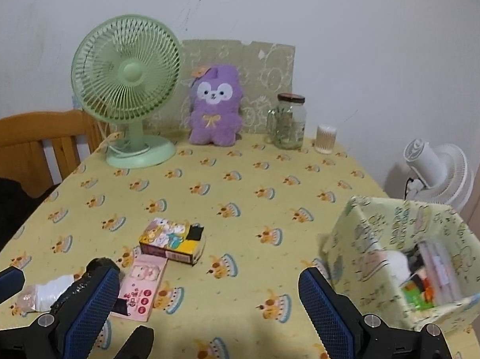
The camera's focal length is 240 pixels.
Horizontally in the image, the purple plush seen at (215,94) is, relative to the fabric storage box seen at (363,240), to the left.
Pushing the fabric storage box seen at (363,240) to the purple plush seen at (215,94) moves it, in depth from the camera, farther
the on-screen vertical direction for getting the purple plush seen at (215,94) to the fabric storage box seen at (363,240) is down
